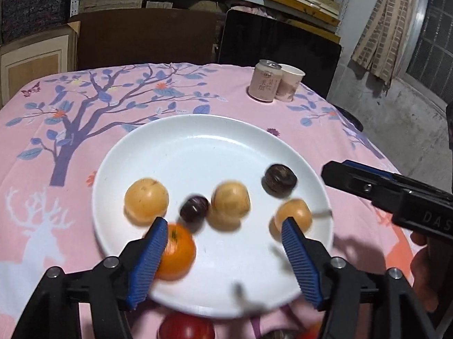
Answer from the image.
1. Suppose the red tomato seen at (x=186, y=334) leans over sideways onto the paper cup. Which side of the red tomato seen at (x=186, y=334) should be propped, right or left, camera's view?
Right.
2. To touch the paper cup, would the camera have to travel farther than the red tomato seen at (x=186, y=334) is from it?
Yes.
3. From the camera's view, the paper cup is on which side of the red tomato seen at (x=186, y=334): left or right?
Right.
4. With scissors working down from the picture's top, which of the red tomato seen at (x=186, y=334) or the paper cup do they reach first?
The paper cup.
